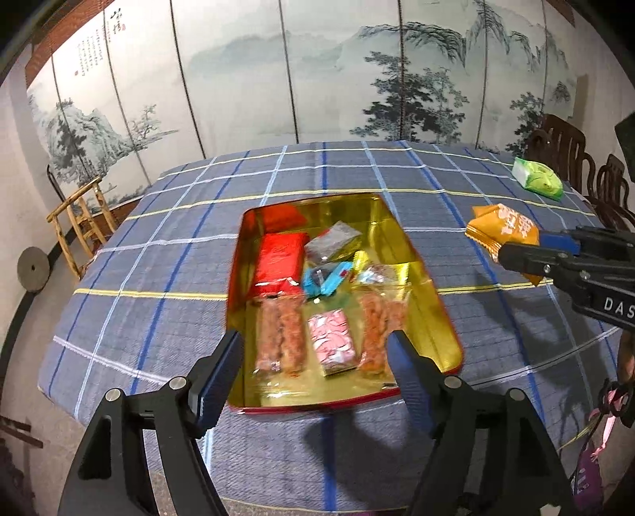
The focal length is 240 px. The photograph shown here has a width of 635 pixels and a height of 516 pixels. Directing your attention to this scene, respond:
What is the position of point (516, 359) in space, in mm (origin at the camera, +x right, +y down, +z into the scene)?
(205, 92, 174)

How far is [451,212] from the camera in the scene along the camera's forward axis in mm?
342

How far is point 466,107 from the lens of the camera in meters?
0.85

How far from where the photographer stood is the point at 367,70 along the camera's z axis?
77.0cm

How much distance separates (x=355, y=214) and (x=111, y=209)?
1.88 m

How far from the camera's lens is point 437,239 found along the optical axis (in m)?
0.30

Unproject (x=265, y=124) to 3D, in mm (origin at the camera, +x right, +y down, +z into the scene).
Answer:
(-239, -684, 982)

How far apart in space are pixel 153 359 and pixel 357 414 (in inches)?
8.52

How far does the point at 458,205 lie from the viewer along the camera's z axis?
1.168ft

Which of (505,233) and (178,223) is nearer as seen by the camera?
(505,233)

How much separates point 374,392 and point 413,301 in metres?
0.10

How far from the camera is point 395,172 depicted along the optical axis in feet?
1.45

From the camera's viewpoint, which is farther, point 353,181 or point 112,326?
point 353,181

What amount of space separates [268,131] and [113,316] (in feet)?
3.44

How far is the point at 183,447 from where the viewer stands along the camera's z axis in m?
0.04

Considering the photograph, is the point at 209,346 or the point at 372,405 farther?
the point at 209,346

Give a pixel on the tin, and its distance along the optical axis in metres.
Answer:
(433, 314), 0.191 metres

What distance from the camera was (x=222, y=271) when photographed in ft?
0.96
